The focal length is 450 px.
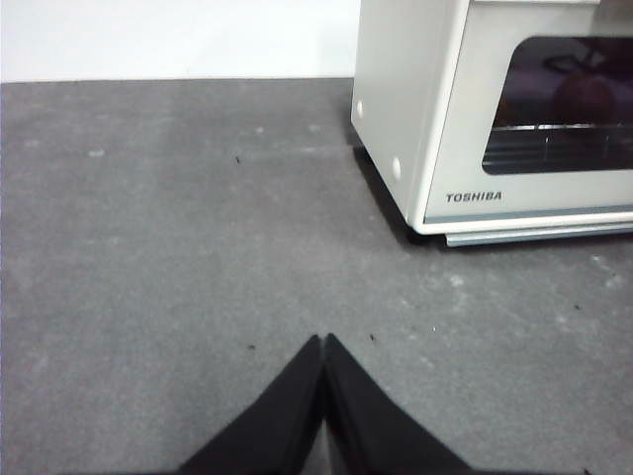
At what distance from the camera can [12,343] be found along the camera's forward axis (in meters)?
0.268

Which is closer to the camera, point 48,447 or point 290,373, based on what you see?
point 290,373

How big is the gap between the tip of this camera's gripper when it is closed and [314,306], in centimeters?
18.0

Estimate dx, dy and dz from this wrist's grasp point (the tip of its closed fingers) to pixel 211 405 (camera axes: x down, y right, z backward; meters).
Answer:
(0.059, -0.061, -0.116)

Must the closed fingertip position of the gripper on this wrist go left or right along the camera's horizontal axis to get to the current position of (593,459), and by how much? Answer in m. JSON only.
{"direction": "right", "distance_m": 0.132}

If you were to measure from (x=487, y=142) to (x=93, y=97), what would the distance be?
547mm

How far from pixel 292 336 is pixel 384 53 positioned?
23.3cm

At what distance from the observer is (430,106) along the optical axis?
276mm

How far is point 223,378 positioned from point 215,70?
567 mm

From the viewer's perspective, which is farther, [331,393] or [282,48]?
[282,48]

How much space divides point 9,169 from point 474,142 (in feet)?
1.425

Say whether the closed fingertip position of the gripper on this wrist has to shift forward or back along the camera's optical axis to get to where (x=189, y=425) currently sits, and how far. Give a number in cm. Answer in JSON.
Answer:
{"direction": "forward", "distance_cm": 10.6}

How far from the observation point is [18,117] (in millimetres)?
551

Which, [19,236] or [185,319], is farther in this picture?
[19,236]

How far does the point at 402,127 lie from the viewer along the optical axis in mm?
330

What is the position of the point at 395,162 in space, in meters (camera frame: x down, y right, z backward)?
(-0.059, 0.056, -0.353)

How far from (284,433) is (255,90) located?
0.649 meters

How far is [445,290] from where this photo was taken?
32.0 centimetres

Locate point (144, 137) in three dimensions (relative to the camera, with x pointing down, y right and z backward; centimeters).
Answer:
(-11.6, -20.5, -51.7)

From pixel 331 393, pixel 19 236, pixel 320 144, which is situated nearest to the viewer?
pixel 331 393

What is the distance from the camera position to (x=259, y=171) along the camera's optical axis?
0.459m

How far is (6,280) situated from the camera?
1.026 ft

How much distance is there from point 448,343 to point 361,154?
0.274 meters

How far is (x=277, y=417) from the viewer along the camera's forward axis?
0.265 feet

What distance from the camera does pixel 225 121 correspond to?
56.7cm

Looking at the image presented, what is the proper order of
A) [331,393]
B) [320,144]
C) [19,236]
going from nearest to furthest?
1. [331,393]
2. [19,236]
3. [320,144]

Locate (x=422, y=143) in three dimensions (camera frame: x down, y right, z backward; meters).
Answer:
(-0.062, 0.065, -0.294)
